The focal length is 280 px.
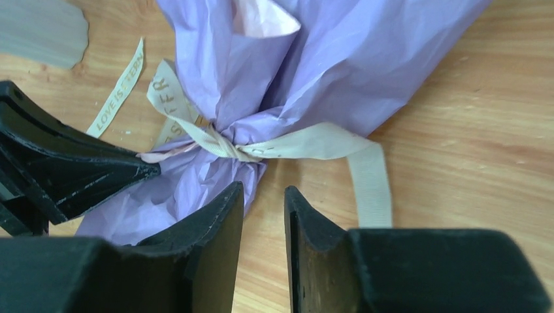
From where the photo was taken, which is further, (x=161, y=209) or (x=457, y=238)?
(x=161, y=209)

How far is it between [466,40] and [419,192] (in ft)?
0.338

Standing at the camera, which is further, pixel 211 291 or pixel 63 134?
pixel 63 134

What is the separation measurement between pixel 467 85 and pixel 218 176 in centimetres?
17.3

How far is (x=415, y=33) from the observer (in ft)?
0.439

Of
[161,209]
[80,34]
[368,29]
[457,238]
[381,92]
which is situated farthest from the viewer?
[80,34]

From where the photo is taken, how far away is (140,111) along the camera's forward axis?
306 millimetres

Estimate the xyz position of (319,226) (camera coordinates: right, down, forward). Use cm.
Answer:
(1.4, 2.2, 8.6)

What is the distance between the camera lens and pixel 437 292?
0.098 feet

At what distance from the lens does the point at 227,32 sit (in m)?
0.169

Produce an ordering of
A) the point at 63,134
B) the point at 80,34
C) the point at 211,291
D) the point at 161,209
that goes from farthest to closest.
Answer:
the point at 80,34
the point at 161,209
the point at 63,134
the point at 211,291

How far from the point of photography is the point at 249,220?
0.243m

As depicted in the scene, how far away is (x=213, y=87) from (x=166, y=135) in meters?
0.138

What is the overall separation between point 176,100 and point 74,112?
26.4 centimetres

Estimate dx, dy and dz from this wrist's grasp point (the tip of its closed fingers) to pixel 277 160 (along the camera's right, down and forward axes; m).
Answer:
(0.009, -0.013, 0.084)

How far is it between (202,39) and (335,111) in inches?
3.62

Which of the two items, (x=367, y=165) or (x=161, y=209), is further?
(x=161, y=209)

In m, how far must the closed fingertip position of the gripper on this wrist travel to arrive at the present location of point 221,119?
0.053

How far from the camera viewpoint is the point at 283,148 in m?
0.164

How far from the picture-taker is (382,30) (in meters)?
0.131

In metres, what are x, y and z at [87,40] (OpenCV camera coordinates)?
(-0.234, -0.144, 0.349)

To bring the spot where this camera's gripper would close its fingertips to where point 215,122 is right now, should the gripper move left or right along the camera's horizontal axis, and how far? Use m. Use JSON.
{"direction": "left", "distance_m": 0.030}

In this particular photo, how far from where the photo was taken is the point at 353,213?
0.206 m

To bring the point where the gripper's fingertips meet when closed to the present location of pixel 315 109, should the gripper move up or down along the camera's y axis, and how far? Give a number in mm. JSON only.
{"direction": "up", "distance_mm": 43}

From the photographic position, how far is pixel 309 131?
0.159 meters

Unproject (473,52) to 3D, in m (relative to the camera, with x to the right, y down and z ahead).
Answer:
(0.127, -0.065, 0.176)

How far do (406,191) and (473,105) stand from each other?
2.68 inches
